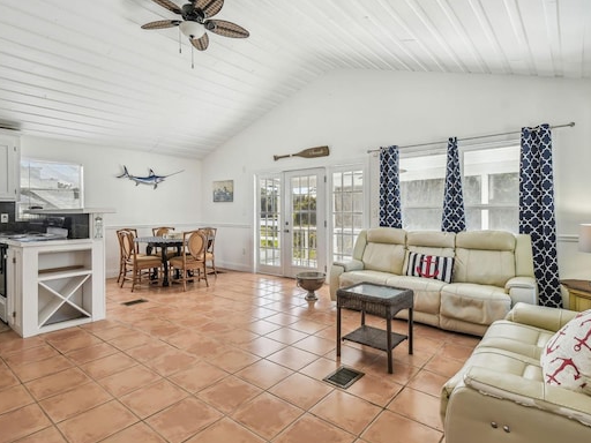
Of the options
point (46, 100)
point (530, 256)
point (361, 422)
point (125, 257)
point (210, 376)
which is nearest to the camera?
point (361, 422)

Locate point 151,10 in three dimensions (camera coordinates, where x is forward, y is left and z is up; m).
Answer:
(3.63, 1.53, 2.23)

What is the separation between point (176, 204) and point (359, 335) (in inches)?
220

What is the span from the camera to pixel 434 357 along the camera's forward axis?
2980 millimetres

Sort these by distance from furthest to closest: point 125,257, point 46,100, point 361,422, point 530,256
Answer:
1. point 125,257
2. point 46,100
3. point 530,256
4. point 361,422

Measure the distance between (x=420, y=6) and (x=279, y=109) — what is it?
147 inches

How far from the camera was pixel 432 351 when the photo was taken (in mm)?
3103

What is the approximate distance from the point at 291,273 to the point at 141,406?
4.32m

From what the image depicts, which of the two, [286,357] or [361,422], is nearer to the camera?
[361,422]

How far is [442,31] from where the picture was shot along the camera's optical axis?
10.9 ft

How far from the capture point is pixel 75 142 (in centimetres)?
590

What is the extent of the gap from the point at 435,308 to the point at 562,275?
1596 millimetres

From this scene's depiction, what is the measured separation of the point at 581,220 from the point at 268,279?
4.37 m

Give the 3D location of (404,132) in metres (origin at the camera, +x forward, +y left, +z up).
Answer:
(4.98, -1.52, 1.26)

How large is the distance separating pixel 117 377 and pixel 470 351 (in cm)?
292

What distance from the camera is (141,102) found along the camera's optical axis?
5.17m

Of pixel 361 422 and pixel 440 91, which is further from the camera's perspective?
pixel 440 91

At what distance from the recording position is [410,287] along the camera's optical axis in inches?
150

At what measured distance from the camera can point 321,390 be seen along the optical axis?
2.38 m

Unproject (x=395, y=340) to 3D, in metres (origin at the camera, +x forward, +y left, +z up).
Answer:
(2.92, -0.82, -1.00)

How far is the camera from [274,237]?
6.68 m

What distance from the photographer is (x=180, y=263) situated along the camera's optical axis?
210 inches

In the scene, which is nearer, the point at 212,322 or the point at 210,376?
the point at 210,376
